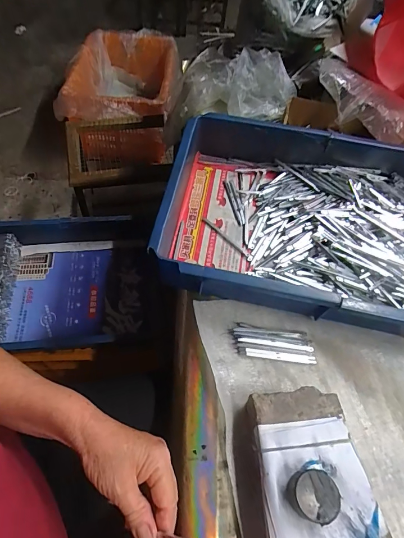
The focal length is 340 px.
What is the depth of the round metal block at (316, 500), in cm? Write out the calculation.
Edge pixels: (313, 467), (313, 523)
Physical span ≈ 4.8 cm
Span in pixels = 523 - 467 = 56 px
Depth = focal length · physical span / span in pixels = 340 · 4.8 / 56 = 29.1 cm
